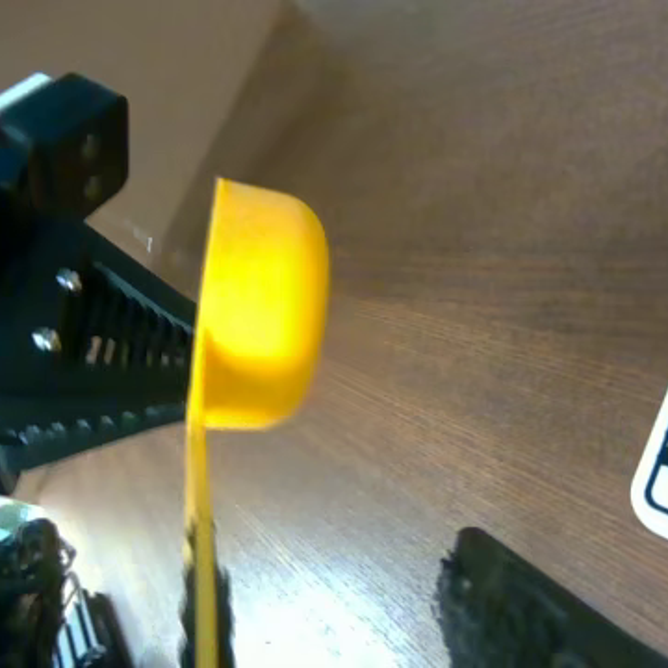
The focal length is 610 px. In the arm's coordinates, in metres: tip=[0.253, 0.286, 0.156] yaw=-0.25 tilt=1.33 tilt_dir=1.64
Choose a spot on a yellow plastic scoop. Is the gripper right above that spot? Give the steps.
Yellow plastic scoop: pixel (262, 286)
Going straight down, the gripper lands: right of the picture
Offset right in the picture ~ 0.003 m
Offset up in the picture ~ 0.058 m
Picture right, in the arm's axes = (cos(yaw), sin(yaw)) = (cos(-0.25), sin(-0.25)) = (0.969, -0.247)
Picture up, in the arm's axes = (-sin(yaw), cos(yaw)) = (0.247, 0.969)
Move = offset right * picture right + offset up * picture up = 0.003 * (0.969, -0.247) + 0.058 * (0.247, 0.969) = (0.017, 0.055) m
Goal = tip + move = (0.253, 0.286) + (0.017, 0.055) = (0.270, 0.341) m
Length of the move = sqrt(0.017**2 + 0.055**2) = 0.058 m
Lined up (within 0.02 m)? 0.058 >= 0.02, so no
